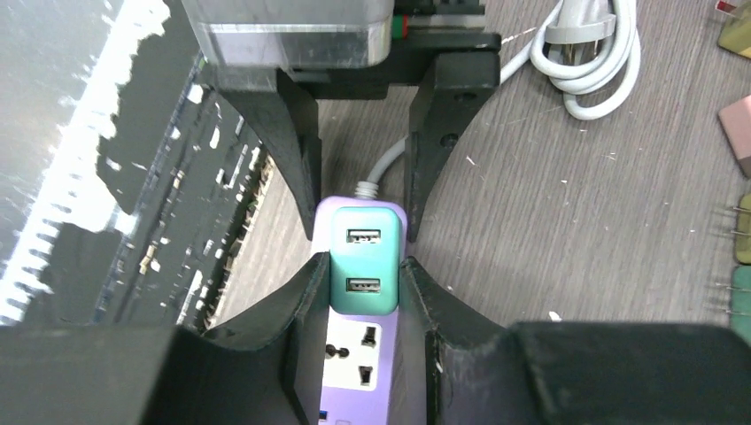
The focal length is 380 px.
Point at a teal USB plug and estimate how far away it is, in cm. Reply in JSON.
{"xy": [366, 226], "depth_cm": 13.9}
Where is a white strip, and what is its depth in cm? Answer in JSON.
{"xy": [79, 146], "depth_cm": 24.8}
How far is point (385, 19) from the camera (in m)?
0.08
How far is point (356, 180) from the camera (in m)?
0.24
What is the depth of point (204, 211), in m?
0.24
